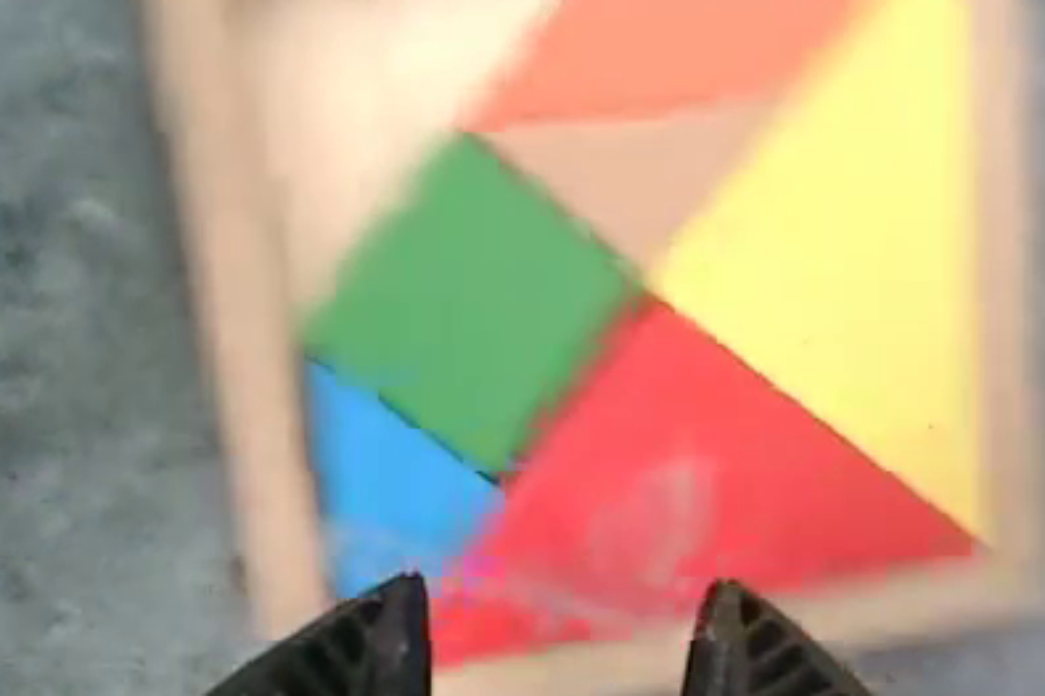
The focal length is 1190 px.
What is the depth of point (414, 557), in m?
0.182
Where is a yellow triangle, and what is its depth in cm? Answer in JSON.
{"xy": [850, 295], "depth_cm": 18.7}
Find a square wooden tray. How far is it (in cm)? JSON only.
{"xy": [205, 215], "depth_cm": 17.0}
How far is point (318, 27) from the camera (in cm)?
17.2
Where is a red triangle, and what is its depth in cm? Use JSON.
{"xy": [691, 472], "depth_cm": 18.6}
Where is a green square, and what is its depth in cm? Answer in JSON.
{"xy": [466, 295], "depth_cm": 17.7}
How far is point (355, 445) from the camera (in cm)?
17.8
